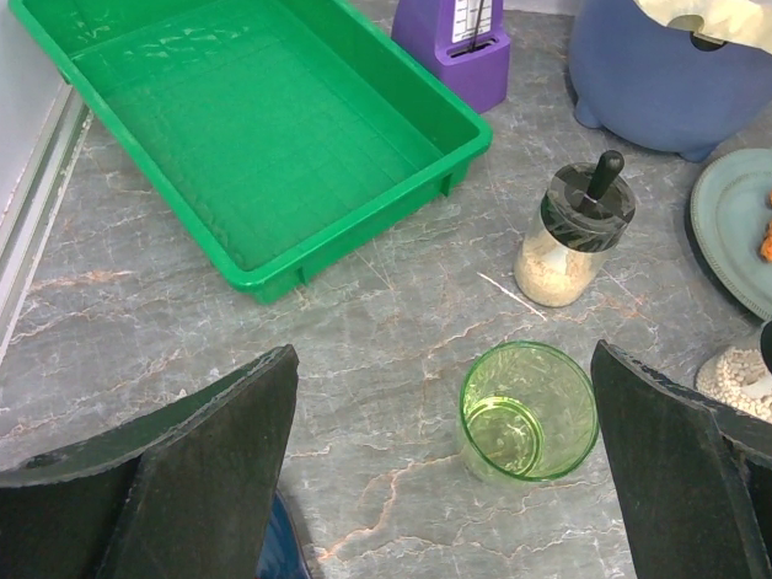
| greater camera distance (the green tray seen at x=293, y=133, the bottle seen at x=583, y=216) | the green tray |
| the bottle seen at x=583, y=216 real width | 2.2 inches |
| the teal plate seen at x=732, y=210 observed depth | 20.0 inches |
